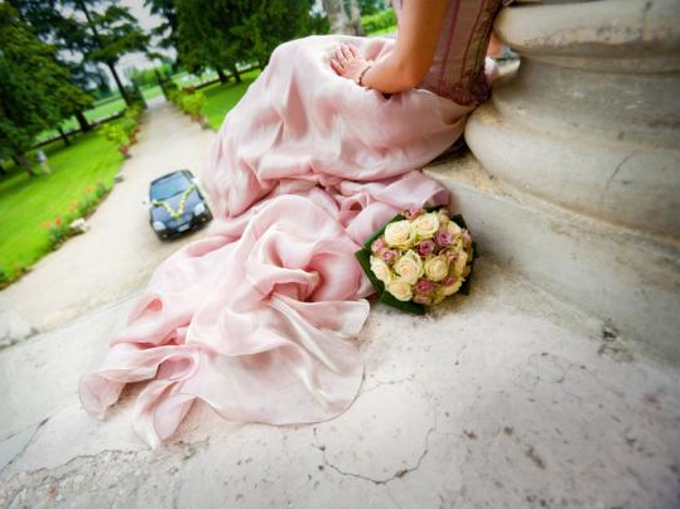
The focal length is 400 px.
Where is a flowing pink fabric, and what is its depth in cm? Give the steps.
Location: (280, 248)
Edge pixels: (155, 445), (390, 40)
Apparent size = sqrt((390 - 155)^2 + (445 - 40)^2) = 468 px
True size ≈ 111.8 cm
Depth = focal length * true size / apparent size = 400 * 111.8 / 468 = 95.6 cm
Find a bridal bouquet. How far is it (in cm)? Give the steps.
Location: (419, 258)
Edge pixels: (369, 279), (471, 238)
Apparent size = sqrt((471 - 369)^2 + (279 - 238)^2) = 110 px
True size ≈ 23.3 cm
Depth = focal length * true size / apparent size = 400 * 23.3 / 110 = 84.7 cm
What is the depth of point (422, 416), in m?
0.76
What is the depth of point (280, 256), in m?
0.96
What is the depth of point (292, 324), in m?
0.88
